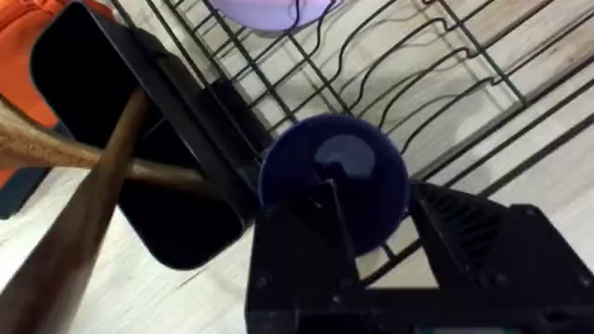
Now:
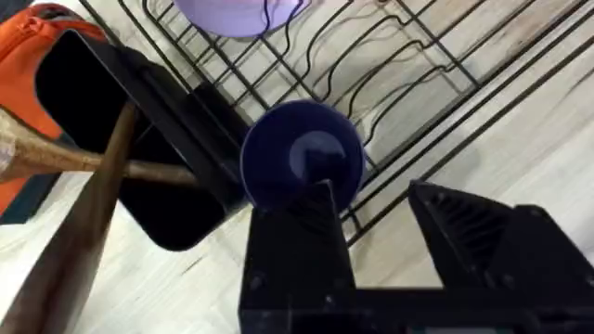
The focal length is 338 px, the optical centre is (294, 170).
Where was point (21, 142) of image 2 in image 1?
[6, 128]
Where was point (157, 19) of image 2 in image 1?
[174, 6]
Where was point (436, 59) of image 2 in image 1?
[479, 72]
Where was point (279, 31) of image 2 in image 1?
[309, 27]
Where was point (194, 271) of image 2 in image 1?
[192, 286]
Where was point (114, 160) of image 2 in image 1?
[116, 157]
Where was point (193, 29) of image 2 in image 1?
[213, 19]
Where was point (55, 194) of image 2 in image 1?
[44, 189]
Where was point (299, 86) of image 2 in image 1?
[325, 90]
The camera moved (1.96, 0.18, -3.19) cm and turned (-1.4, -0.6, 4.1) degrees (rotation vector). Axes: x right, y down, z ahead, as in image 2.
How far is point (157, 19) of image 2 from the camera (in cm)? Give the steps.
Same point in image 1: (174, 6)
Lens distortion: small
With the camera's turn undone = (174, 6) rotated by (1.4, 0.6, -4.1) degrees = (165, 5)
Parallax in y = 5 - 19 = -14 px
Pixels from centre = 5 - 170 = -165 px
Depth = (focal length * move down - pixels from centre * move ahead) / parallax = (338 * 0.18 - (-165) * (-3.19)) / (-14) = (60.84 - 526.35) / (-14) = -465.51 / (-14) = 33.3 cm
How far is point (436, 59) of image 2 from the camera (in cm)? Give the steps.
Same point in image 1: (479, 72)
Lens distortion: small
With the camera's turn undone = (479, 72) rotated by (1.4, 0.6, -4.1) degrees = (477, 49)
Parallax in x = 477 - 436 = 41 px
Pixels from centre = 477 - 294 = 183 px
Depth = (focal length * move right - pixels from centre * move ahead) / parallax = (338 * 1.96 - 183 * (-3.19)) / 41 = (662.48 - (-583.77)) / 41 = 1246.25 / 41 = 30.4 cm
